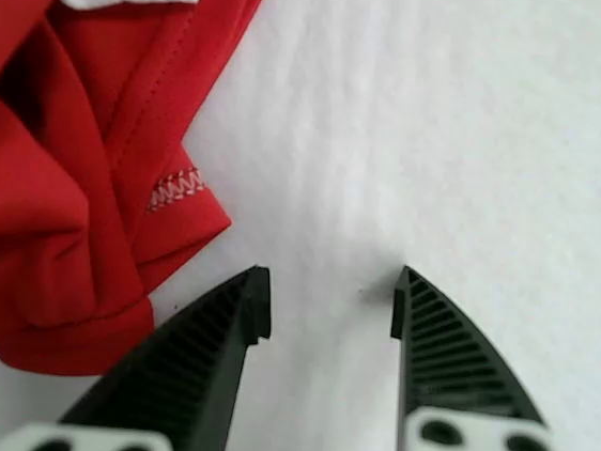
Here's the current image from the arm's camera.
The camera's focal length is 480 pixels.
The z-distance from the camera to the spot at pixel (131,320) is 0.128 m.
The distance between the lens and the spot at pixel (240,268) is 0.131 m.
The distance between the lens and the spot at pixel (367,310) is 0.127 m.
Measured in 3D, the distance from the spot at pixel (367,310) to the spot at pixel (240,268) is 0.036 m.
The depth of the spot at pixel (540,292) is 0.119 m.
